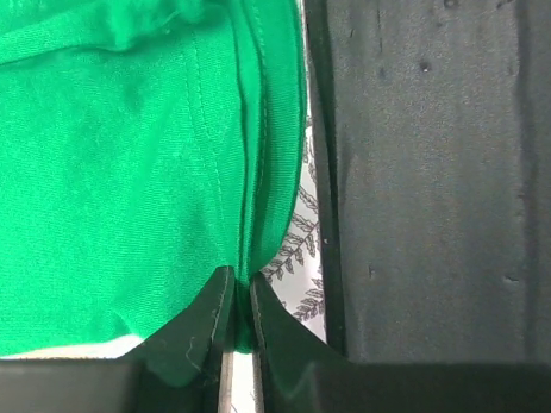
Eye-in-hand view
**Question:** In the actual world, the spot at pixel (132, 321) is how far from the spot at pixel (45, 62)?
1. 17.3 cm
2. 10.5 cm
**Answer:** 2

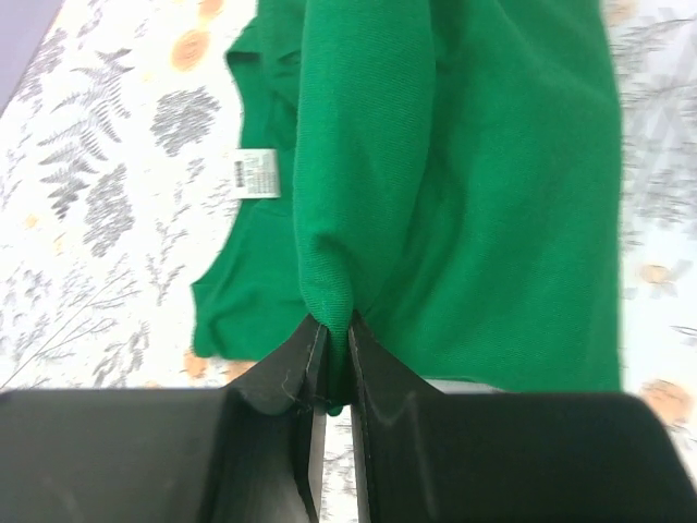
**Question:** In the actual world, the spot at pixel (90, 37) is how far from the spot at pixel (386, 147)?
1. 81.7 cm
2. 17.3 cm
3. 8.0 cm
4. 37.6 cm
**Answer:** 4

